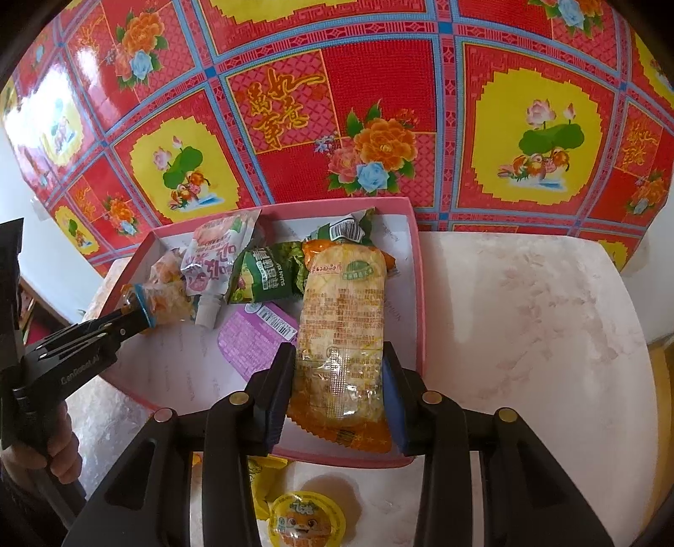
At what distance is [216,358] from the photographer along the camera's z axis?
161 mm

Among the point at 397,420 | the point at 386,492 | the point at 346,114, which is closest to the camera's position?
the point at 397,420

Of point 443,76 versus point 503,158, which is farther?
point 503,158

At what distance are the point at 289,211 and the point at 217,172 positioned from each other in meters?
0.071

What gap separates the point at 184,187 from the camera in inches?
7.71

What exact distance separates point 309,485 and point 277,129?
0.718ft

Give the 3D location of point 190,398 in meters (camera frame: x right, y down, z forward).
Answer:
(-0.102, 0.081, 0.145)

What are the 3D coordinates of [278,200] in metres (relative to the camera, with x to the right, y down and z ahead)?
(-0.050, -0.068, 0.203)

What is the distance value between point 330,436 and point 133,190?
0.283 metres

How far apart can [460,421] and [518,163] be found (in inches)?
6.89

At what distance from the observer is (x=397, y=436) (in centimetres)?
7.1

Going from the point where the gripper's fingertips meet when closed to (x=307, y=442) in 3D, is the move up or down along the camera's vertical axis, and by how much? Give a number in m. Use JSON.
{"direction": "down", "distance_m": 0.050}

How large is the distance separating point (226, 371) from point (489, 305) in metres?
0.179

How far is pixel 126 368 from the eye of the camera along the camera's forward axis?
0.548ft

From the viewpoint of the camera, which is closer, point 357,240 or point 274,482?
point 274,482

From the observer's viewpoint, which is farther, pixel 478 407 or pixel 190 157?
pixel 190 157

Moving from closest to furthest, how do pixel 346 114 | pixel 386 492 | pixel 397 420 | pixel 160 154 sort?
pixel 397 420 < pixel 386 492 < pixel 346 114 < pixel 160 154

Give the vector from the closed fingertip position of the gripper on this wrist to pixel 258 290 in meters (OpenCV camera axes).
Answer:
(-0.048, -0.032, 0.020)

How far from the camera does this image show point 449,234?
0.193 metres

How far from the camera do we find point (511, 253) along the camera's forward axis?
0.168 m

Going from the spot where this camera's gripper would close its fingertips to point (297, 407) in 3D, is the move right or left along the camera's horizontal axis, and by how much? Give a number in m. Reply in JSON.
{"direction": "left", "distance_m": 0.018}

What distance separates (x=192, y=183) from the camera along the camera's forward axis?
192 mm

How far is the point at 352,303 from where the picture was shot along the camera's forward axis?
11.7cm

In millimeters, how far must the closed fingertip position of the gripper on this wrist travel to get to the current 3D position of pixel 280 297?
53

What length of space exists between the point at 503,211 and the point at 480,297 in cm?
8.3

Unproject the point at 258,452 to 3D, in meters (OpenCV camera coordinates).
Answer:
(-0.023, 0.050, 0.061)

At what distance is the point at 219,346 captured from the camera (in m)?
0.148
